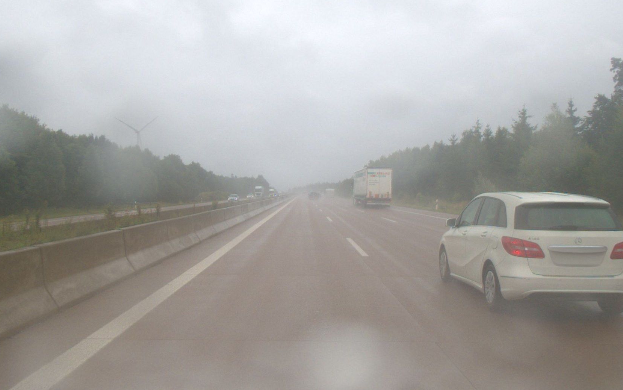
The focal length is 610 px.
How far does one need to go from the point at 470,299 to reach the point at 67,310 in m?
5.49

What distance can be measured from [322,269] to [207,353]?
622 centimetres

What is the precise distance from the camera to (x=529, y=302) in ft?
21.4

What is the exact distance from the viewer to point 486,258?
27.8 ft

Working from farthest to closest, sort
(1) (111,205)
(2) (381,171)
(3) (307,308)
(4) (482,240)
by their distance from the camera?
(2) (381,171)
(1) (111,205)
(4) (482,240)
(3) (307,308)

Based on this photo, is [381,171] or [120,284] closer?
[120,284]

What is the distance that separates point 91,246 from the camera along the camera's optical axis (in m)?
9.40

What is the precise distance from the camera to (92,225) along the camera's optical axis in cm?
1000

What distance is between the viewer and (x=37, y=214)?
9.75 meters

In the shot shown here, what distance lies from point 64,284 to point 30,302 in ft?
3.32

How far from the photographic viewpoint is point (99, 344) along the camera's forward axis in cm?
603

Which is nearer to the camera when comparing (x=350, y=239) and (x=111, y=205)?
(x=111, y=205)

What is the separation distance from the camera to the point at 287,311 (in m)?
7.76

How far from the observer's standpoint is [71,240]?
8486 mm

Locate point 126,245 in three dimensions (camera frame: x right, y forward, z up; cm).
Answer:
(-337, 1107, -88)

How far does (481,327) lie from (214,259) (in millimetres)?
7974

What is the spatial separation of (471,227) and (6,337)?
19.6ft

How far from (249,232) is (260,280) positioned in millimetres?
12533

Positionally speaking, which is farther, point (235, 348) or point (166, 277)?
point (166, 277)

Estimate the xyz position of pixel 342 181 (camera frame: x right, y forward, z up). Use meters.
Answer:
(3.07, 60.00, 1.31)

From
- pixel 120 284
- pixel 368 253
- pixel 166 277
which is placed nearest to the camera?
pixel 120 284

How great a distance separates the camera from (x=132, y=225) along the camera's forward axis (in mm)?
12357

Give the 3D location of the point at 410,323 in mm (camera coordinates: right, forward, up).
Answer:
(1148, 7038, -1418)
